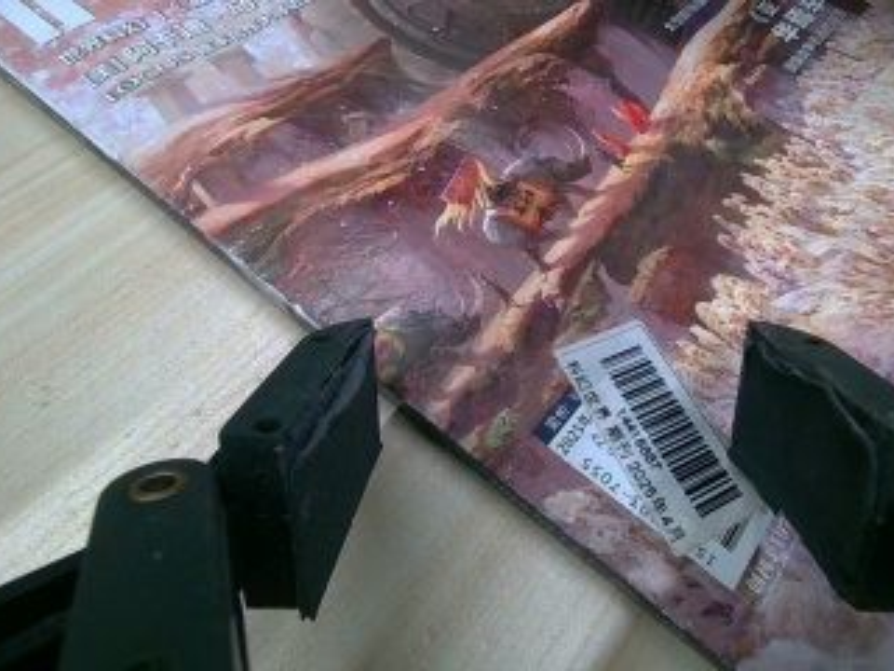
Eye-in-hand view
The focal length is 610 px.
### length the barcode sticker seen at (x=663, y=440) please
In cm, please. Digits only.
4.2

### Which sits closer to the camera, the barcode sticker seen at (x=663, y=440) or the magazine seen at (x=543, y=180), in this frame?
barcode sticker

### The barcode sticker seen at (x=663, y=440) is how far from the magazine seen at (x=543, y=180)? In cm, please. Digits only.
6.4

